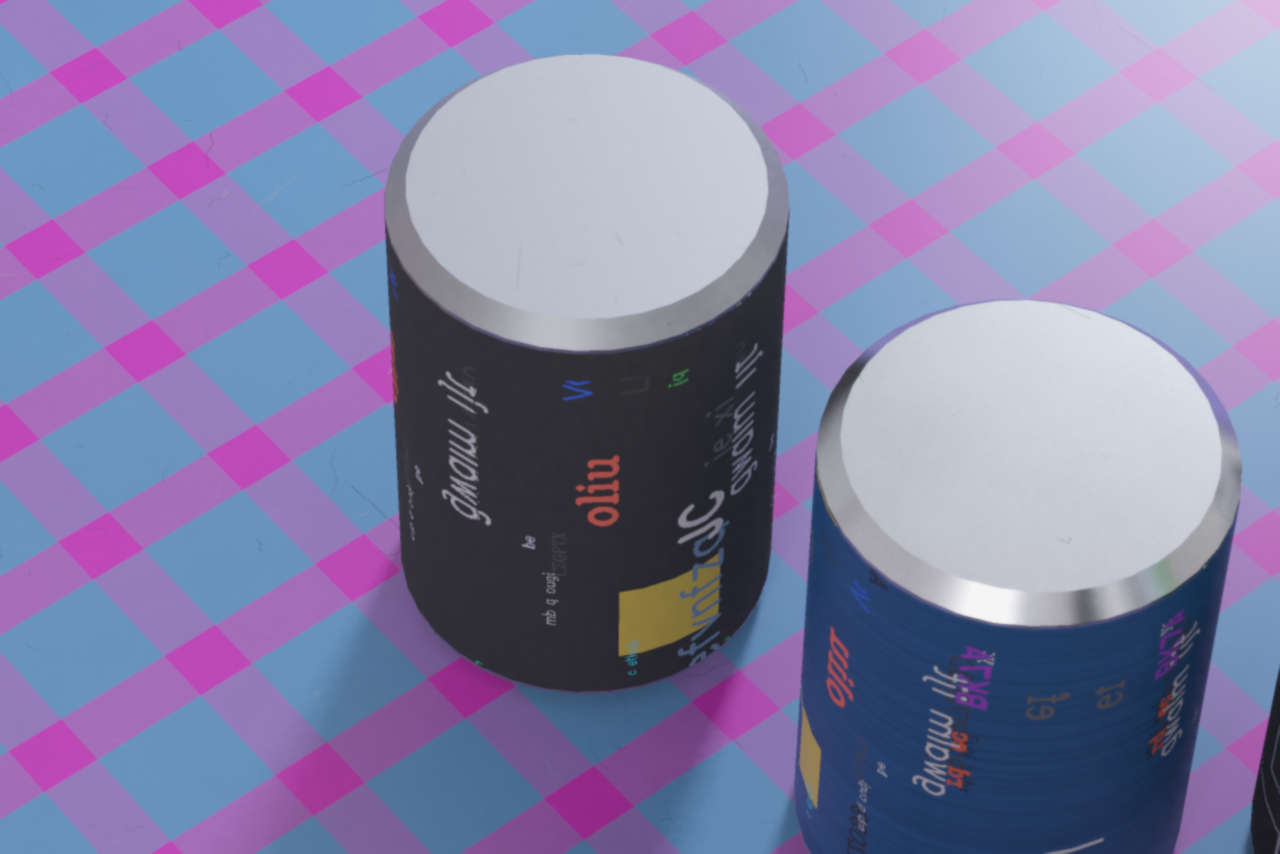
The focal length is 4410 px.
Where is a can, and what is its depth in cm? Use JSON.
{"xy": [1011, 587], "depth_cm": 74.3}
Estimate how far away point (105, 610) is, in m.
0.88
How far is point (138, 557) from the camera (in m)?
0.89
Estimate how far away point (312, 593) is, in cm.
88.0
